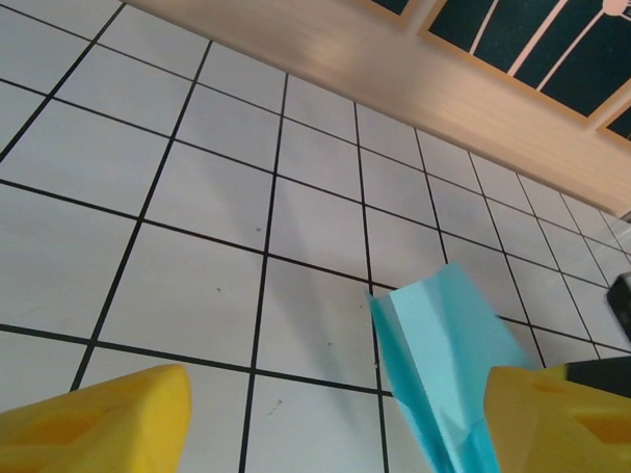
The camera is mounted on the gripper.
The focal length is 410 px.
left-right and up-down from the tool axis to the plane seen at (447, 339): 7.3 centimetres right, 10.4 centimetres down
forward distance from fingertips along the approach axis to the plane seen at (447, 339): 13.9 centimetres
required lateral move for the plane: right
